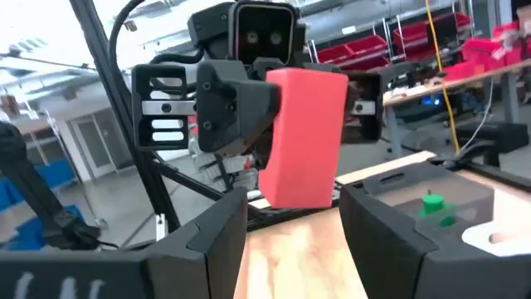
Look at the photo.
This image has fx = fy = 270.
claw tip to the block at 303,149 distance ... 2 centimeters
